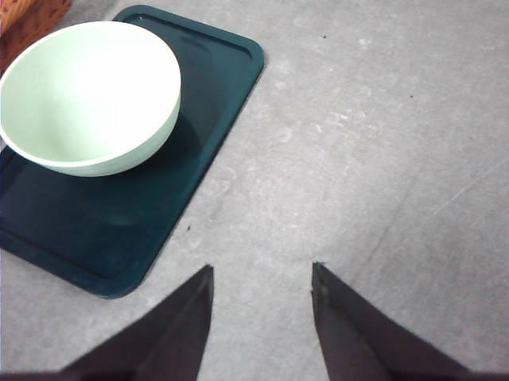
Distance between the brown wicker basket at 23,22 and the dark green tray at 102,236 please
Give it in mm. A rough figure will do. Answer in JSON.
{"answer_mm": 213}

